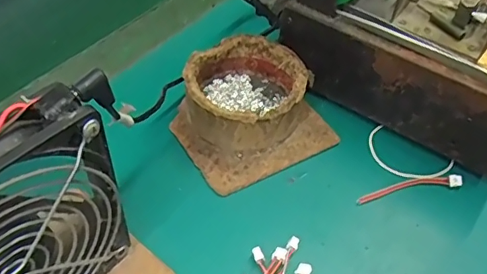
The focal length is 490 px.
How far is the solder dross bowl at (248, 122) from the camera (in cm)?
35.7
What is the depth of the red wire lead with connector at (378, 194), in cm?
33.4
